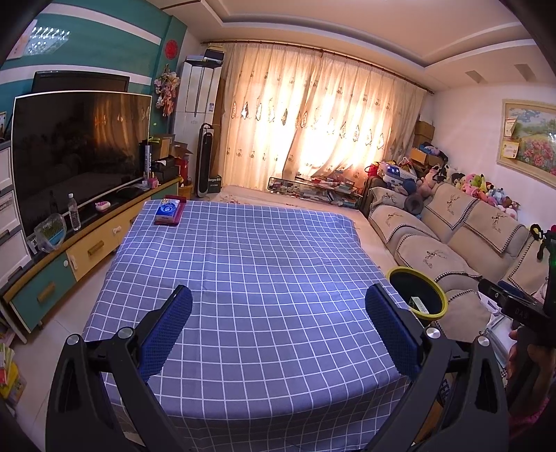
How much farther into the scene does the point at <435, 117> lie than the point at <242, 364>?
It's 6.4 ft farther away.
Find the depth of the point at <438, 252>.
It's roughly 3.9 ft from the lens.
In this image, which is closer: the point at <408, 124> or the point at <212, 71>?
The point at <212, 71> is closest.
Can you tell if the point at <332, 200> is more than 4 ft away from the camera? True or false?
true
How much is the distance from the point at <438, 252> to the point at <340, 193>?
5.5 ft or so.
